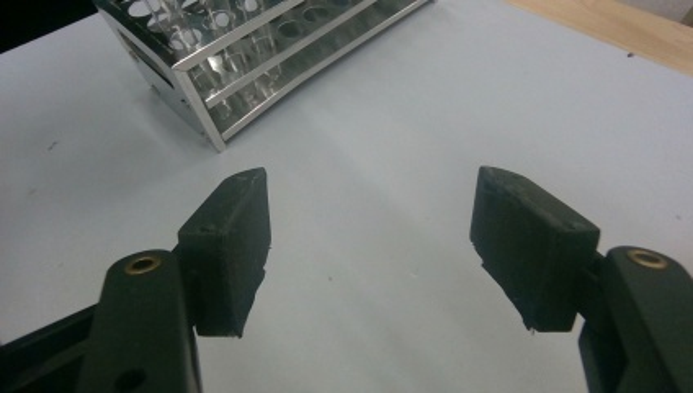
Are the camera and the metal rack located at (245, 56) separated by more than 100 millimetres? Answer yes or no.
Yes
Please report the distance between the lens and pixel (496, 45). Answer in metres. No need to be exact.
Pixel (496, 45) sits about 0.29 metres away.
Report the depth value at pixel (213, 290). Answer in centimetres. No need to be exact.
It's about 7 centimetres away.
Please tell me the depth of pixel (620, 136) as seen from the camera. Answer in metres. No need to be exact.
That's 0.23 metres.
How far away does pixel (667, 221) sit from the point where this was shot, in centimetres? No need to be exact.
I'd estimate 20 centimetres.
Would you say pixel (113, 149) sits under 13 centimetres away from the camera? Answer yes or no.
No
